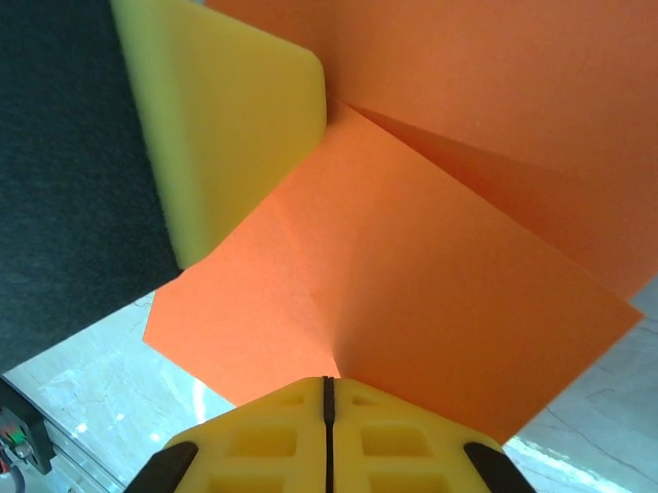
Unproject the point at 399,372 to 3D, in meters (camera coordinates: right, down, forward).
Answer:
(0.016, 0.026, 0.083)

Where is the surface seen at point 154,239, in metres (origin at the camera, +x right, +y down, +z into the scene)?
(-0.022, -0.001, 0.053)

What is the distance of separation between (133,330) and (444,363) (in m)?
0.127

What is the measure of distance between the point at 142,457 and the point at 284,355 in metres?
0.159

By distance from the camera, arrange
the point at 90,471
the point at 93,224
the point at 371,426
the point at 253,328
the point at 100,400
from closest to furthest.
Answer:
the point at 93,224, the point at 371,426, the point at 253,328, the point at 100,400, the point at 90,471

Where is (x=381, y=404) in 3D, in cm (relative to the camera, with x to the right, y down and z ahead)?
(1.1, 2.9, 7.6)

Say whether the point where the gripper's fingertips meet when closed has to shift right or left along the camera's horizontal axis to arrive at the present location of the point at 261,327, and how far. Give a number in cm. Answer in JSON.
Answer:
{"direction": "left", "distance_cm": 1.8}

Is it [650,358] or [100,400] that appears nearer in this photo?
[650,358]

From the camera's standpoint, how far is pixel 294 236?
89mm

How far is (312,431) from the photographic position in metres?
0.066

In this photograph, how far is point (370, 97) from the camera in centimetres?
7.3

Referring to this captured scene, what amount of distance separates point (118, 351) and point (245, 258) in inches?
4.31

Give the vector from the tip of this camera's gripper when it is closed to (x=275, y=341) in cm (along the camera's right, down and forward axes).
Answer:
(-1.4, -1.1, 1.1)

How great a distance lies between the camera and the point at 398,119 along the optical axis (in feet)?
0.236

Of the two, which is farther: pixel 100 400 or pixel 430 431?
pixel 100 400

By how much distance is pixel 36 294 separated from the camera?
0.050 meters

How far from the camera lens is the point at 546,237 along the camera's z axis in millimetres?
66

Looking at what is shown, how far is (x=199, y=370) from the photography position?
4.99 inches

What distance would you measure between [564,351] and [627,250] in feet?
0.061

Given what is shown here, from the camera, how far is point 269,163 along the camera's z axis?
0.064 metres

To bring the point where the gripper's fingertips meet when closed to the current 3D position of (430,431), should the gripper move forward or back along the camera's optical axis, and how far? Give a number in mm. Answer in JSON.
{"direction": "back", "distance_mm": 27}

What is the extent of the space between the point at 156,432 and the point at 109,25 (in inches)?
7.53

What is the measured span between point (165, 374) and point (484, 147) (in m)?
0.145

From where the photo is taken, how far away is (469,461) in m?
0.058

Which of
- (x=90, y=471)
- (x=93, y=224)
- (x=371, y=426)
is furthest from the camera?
(x=90, y=471)

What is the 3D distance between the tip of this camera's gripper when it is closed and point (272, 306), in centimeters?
2.6

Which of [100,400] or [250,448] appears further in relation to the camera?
[100,400]
